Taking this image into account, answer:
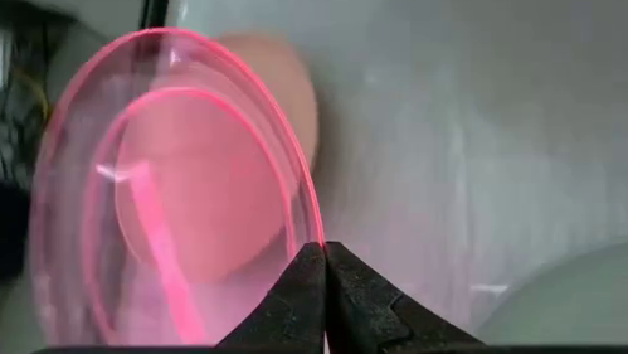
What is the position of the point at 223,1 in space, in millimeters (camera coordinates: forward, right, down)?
(380, -85, -163)

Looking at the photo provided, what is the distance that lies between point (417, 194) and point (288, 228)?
0.132 meters

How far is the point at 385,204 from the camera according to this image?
0.254 m

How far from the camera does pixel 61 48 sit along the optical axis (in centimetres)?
220.8

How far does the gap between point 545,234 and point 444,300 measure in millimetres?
61

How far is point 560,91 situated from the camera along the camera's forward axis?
0.223 meters

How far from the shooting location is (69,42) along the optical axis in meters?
2.179

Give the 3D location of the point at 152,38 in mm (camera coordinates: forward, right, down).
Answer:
(149, -60, -51)

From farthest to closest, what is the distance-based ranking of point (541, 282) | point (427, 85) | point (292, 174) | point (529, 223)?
point (427, 85) → point (529, 223) → point (541, 282) → point (292, 174)

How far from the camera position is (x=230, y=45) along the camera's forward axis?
0.326 meters

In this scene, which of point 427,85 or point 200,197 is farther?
point 427,85

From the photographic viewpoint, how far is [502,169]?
22.7cm

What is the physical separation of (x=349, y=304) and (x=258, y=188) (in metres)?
0.071

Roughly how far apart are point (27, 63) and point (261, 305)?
2902 mm

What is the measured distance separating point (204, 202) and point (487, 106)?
17.5 centimetres

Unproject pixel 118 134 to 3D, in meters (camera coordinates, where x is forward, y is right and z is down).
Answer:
(0.154, -0.076, -0.017)

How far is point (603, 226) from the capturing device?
19.9 cm

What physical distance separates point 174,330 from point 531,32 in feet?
0.792

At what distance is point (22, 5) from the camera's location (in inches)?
85.49

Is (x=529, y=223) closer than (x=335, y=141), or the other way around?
(x=529, y=223)

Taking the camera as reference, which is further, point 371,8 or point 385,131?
point 371,8

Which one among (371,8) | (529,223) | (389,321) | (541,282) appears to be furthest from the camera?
(371,8)

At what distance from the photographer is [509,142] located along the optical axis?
22.9cm
